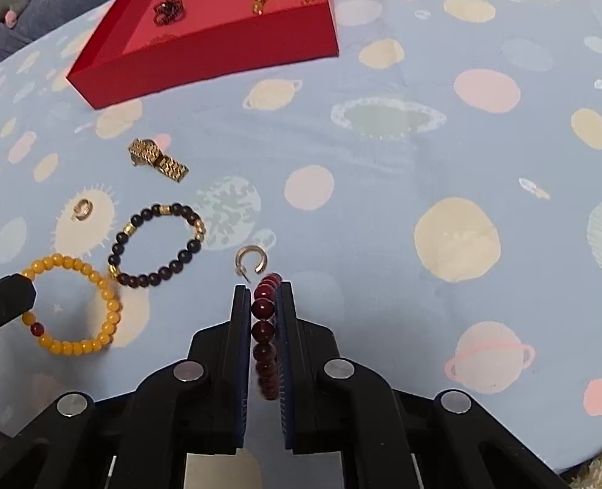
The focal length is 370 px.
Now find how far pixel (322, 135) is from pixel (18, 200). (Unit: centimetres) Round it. 29 cm or so.
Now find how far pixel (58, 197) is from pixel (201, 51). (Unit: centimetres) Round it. 17 cm or so.
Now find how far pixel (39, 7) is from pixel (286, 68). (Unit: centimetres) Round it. 106 cm or so.
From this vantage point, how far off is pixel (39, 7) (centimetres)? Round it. It's 75 cm away.
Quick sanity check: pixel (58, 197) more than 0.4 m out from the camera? Nope.
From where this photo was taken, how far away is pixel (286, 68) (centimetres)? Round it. Roughly 27 cm from the viewpoint.
